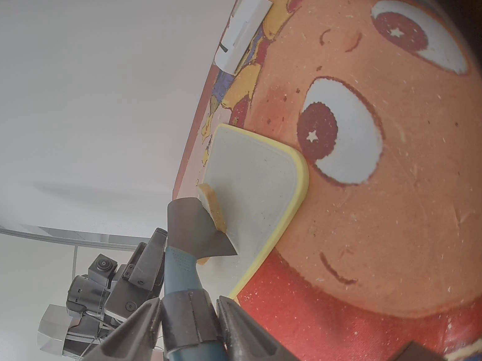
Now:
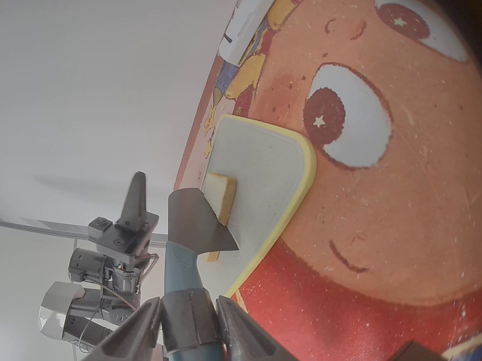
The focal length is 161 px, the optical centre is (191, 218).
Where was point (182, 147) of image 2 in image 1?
[180, 153]
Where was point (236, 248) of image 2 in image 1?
[235, 254]
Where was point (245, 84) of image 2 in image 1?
[241, 94]
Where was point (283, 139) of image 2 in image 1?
[277, 153]
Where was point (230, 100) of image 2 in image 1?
[226, 109]
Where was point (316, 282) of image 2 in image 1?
[308, 292]
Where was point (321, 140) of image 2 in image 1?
[314, 155]
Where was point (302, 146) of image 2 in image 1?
[295, 160]
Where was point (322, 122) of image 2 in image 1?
[315, 137]
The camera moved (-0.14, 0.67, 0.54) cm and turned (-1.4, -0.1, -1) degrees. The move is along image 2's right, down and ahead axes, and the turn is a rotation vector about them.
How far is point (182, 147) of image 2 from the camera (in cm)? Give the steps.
Match in image 1: (180, 153)
Lens distortion: small
Corrected for the turn = (180, 153) rotated by (1.4, 0.1, 1) degrees = (181, 148)
Parallax in x = 181 - 182 = -1 px, too small to triangulate
Estimated depth ~ 56.8 cm
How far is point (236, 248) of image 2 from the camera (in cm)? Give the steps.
Match in image 1: (235, 254)
Lens distortion: small
Corrected for the turn = (235, 254) rotated by (1.4, 0.1, 1) degrees = (234, 251)
Parallax in y = 251 - 248 = 3 px, too small to triangulate
Estimated depth ~ 14.7 cm
